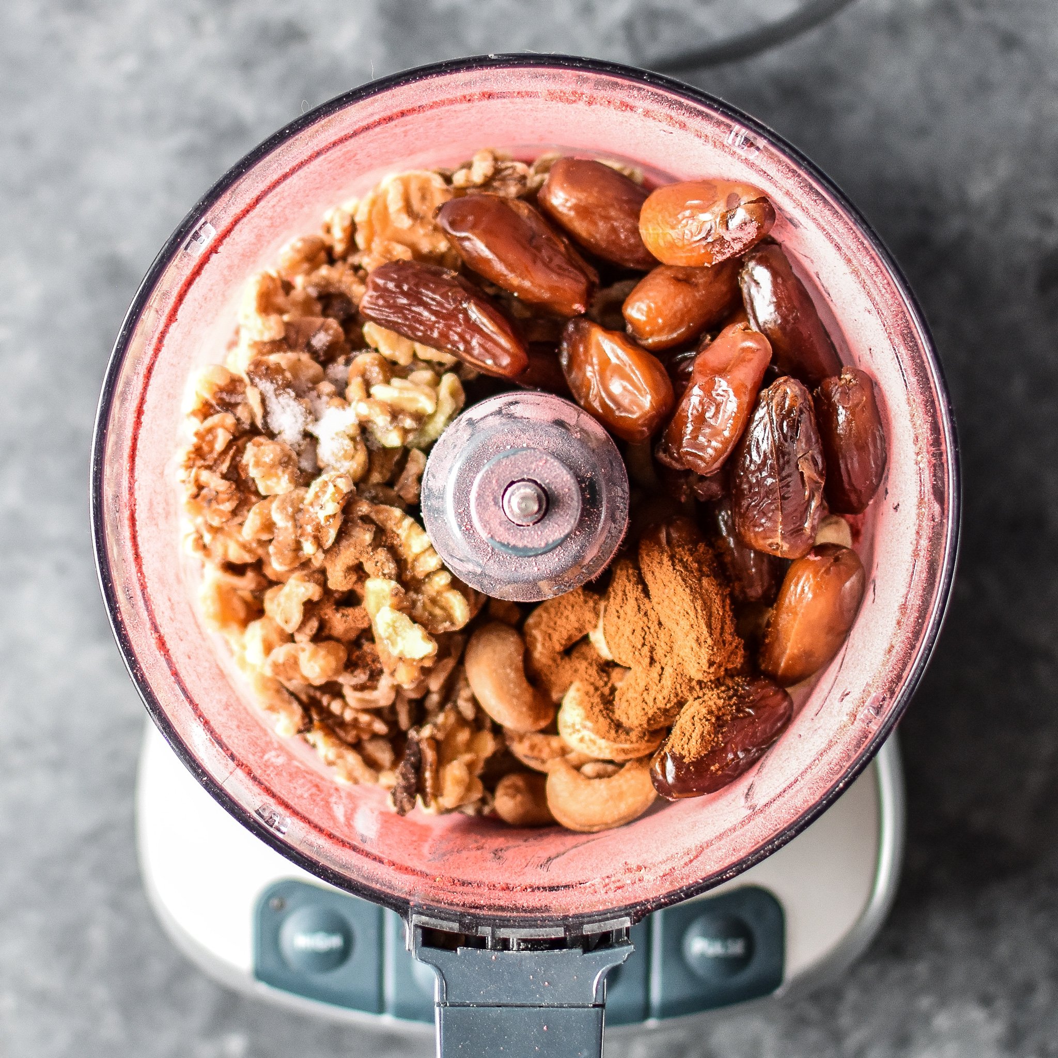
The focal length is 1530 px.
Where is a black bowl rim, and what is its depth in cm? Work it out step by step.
Position in the image: (109, 581)
Opposite edges: (433, 67), (572, 930)
Size in the image = √((572 - 433)² + (930 - 67)²) = 874 px
True size ≈ 17.5 cm
Depth = focal length × true size / size in the image = 1530 × 17.5 / 874 = 30.6 cm
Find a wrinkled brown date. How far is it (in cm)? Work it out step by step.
Position in the image: (780, 473)
Opposite edges: (774, 554), (784, 378)
Size in the image = √((784 - 774)² + (554 - 378)²) = 176 px
True size ≈ 3.5 cm
Depth = focal length × true size / size in the image = 1530 × 3.5 / 176 = 30.4 cm
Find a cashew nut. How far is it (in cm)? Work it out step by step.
Position in the image: (559, 637)
Opposite edges: (542, 686), (576, 588)
Size in the image = √((576 - 542)² + (686 - 588)²) = 104 px
True size ≈ 2.2 cm
Depth = focal length × true size / size in the image = 1530 × 2.2 / 104 = 32.4 cm
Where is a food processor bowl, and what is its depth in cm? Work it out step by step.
Position in the image: (460, 843)
Opposite edges: (448, 62), (581, 932)
Size in the image = √((581 - 448)² + (932 - 62)²) = 880 px
True size ≈ 18.2 cm
Depth = focal length × true size / size in the image = 1530 × 18.2 / 880 = 31.6 cm
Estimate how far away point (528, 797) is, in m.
0.332
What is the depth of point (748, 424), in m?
0.307
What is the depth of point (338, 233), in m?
0.335
